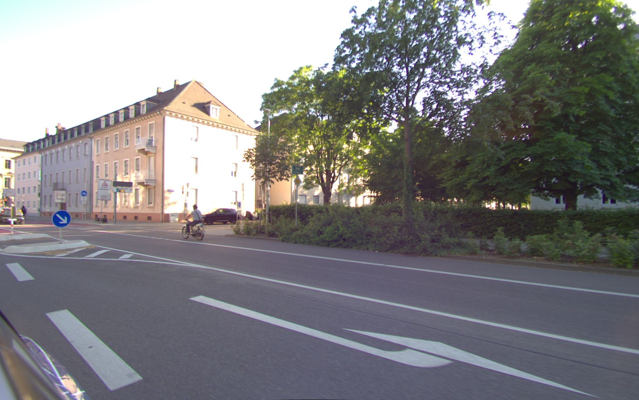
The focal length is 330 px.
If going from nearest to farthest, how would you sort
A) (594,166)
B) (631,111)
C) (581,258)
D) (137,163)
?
(581,258) < (594,166) < (631,111) < (137,163)

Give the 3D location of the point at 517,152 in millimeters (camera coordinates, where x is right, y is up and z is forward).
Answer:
(9457, 2089, 15446)

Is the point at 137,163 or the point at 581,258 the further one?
the point at 137,163

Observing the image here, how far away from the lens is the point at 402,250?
11659 millimetres

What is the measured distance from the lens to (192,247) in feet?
41.8

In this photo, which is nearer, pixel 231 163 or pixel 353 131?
pixel 353 131

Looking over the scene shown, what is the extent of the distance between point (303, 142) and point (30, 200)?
6273cm

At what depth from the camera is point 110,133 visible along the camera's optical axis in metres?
42.1

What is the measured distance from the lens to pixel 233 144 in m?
41.2

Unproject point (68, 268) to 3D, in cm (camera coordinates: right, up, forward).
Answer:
(-598, -163, 807)

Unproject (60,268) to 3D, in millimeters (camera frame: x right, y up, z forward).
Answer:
(-6153, -1646, 8044)

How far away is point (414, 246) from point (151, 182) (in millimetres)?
30952

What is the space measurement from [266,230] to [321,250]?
6.82 metres

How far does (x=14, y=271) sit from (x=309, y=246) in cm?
932

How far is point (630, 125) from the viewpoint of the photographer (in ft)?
51.3

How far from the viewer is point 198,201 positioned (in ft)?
122

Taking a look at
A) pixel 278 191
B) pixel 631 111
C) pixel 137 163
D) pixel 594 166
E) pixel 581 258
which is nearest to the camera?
pixel 581 258

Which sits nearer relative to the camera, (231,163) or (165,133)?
(165,133)

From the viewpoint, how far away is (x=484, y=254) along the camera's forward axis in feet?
34.7

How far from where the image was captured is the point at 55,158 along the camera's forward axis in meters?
54.3

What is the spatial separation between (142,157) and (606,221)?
129 ft

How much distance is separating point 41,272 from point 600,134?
21.2 metres

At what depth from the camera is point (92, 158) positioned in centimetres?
4543
